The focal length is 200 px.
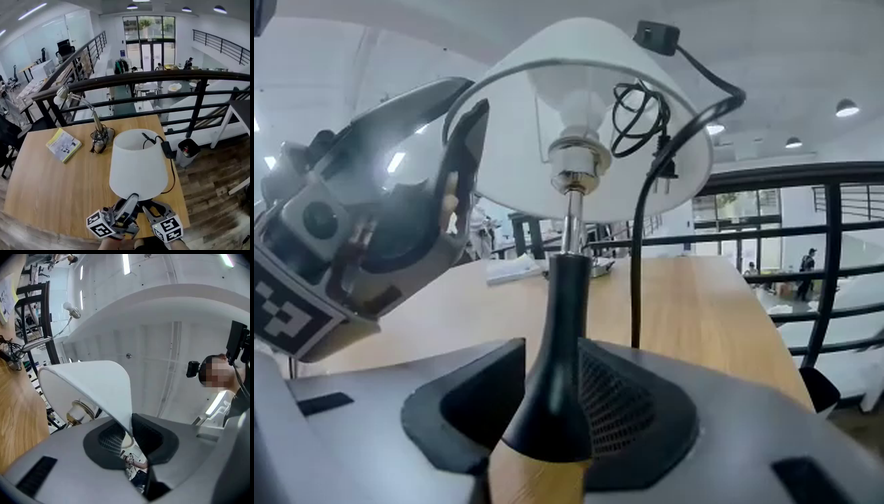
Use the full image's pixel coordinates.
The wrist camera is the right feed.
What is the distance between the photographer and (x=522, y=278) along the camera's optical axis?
0.651m

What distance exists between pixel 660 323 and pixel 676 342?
5.4 cm

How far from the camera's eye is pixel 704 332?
0.250 meters

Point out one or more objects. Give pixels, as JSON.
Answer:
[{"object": "black stem", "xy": [559, 329]}]

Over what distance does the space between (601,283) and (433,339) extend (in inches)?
15.78

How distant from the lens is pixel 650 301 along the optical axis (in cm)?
37.6

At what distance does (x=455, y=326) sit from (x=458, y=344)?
82 millimetres

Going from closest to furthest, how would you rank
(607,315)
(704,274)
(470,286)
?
(607,315) < (704,274) < (470,286)

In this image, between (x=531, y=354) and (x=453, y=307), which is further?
(x=453, y=307)

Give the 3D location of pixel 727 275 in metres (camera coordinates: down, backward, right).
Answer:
(0.060, -0.421, 0.374)

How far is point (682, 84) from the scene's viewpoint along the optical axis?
309.2cm

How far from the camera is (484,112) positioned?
0.353 ft

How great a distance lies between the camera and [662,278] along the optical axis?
0.484 m

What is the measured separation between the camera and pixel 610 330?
302 mm

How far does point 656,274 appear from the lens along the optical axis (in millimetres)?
518

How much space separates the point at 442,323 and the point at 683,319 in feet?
1.501

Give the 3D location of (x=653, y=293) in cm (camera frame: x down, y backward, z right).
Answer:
(8.7, -40.8, 17.5)
